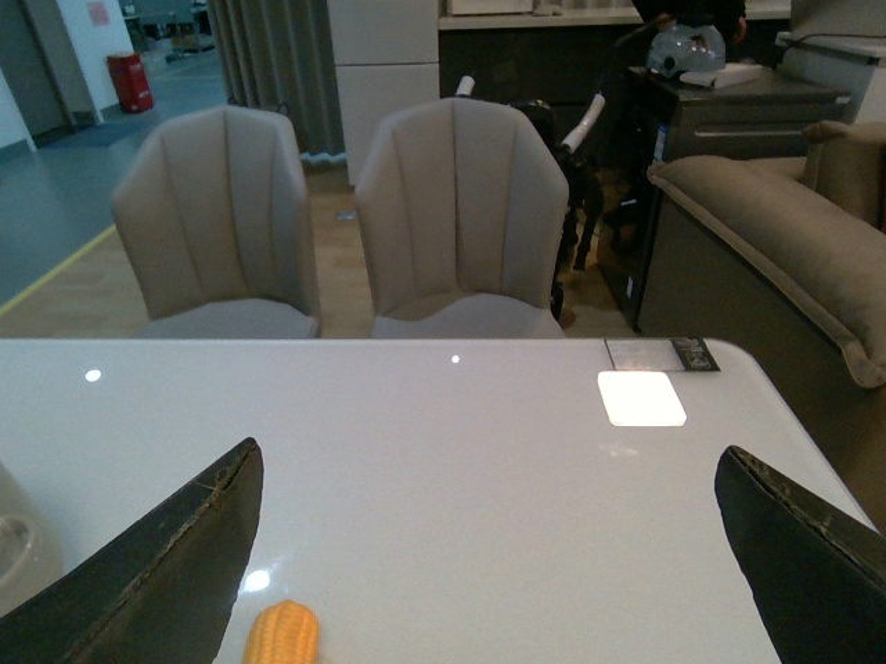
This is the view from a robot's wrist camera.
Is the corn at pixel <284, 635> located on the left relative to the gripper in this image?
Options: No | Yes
Yes

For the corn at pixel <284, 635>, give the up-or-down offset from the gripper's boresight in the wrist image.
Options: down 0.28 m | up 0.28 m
down 0.28 m

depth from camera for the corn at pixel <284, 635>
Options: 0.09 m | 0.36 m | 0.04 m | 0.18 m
0.36 m

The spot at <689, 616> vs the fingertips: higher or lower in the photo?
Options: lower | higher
lower

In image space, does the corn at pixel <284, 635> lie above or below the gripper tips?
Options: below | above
below

